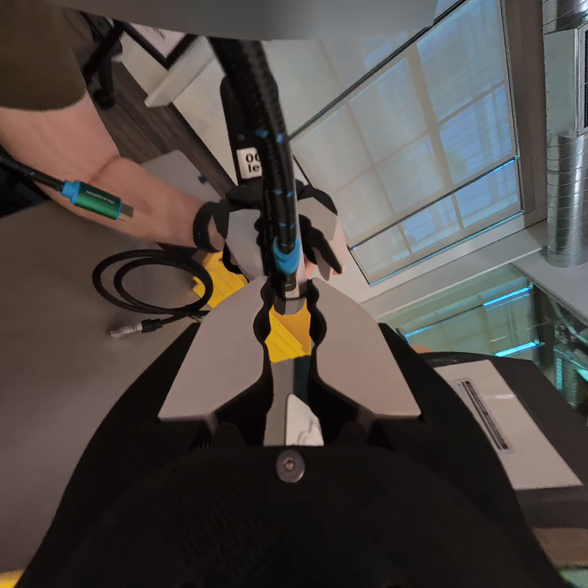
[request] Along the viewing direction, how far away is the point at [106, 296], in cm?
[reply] 29.8 centimeters
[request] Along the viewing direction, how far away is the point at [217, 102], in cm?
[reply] 235.2 centimeters
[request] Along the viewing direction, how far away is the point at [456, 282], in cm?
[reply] 317.9 centimeters
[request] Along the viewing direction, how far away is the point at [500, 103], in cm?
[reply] 243.6 centimeters
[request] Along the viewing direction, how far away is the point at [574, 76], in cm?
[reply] 162.3 centimeters
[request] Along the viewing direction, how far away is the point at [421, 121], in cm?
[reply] 252.9 centimeters
